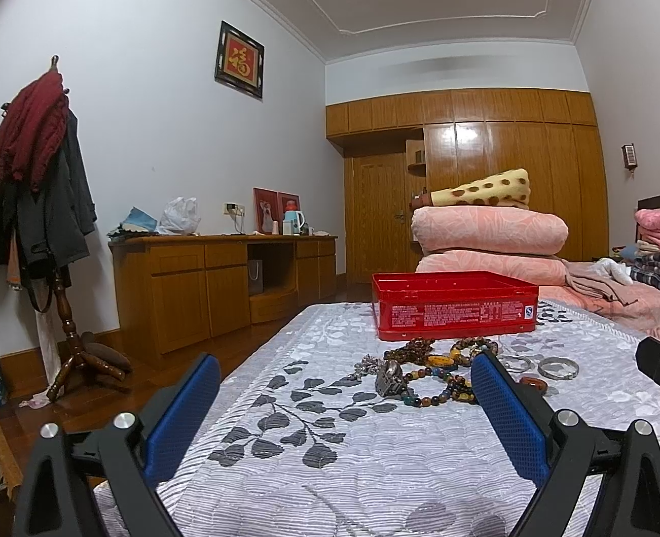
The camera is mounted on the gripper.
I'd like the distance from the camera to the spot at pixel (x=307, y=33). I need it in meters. 3.09
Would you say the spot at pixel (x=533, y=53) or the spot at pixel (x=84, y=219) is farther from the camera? spot at pixel (x=533, y=53)
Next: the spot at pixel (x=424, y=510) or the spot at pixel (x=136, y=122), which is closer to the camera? spot at pixel (x=424, y=510)
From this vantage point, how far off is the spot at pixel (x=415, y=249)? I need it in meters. 3.94
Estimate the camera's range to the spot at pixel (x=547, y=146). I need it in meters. 2.74
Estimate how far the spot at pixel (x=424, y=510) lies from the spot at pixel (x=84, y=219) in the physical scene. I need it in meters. 1.73
